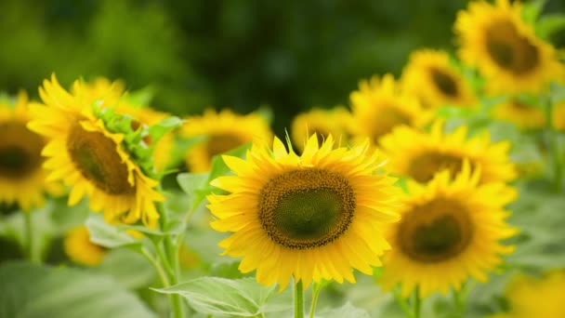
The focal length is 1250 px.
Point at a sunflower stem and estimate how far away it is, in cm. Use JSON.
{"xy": [553, 146], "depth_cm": 186.7}
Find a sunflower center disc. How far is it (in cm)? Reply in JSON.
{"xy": [306, 207], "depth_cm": 121.2}
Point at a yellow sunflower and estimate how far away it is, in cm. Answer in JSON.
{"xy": [305, 211], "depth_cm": 121.1}
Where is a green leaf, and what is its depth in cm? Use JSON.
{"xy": [108, 233], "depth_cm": 143.2}
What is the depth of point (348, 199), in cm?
121.1
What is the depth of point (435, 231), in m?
1.487
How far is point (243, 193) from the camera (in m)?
1.193
